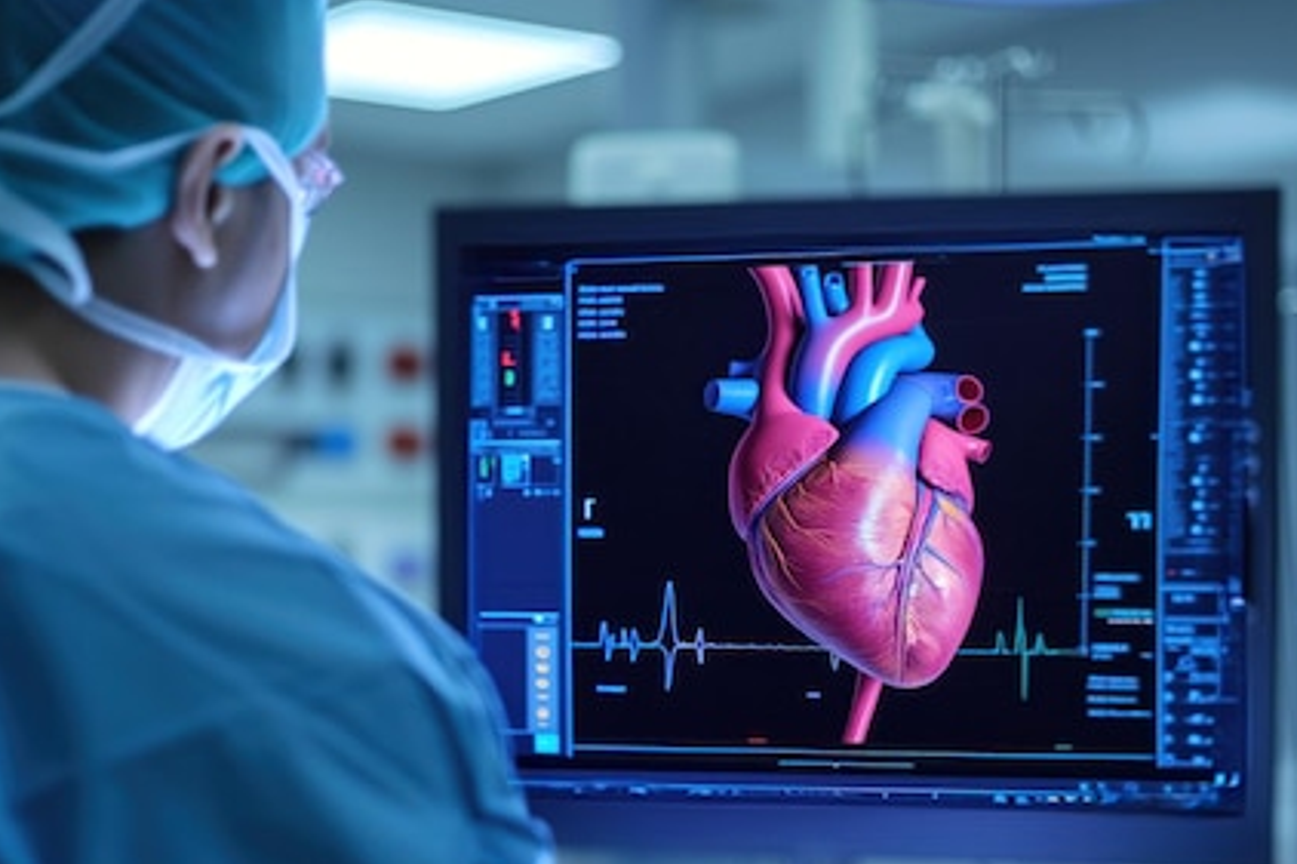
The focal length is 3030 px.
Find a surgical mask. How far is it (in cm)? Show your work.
Pixel: (204, 364)
Edge pixels: (149, 438), (324, 155)
Size in the image = √((324 − 149)² + (438 − 155)²) = 333 px
True size ≈ 16.4 cm
Distance = focal length × true size ÷ size in the image = 3030 × 16.4 ÷ 333 = 149.2 cm
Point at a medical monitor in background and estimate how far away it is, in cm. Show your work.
Pixel: (874, 518)
Edge pixels: (444, 462), (1273, 573)
Size in the image = √((1273 − 444)² + (573 − 462)²) = 836 px
True size ≈ 46.8 cm
Distance = focal length × true size ÷ size in the image = 3030 × 46.8 ÷ 836 = 169.6 cm
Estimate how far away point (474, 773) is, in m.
1.30
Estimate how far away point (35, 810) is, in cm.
123.1
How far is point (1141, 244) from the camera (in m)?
1.68
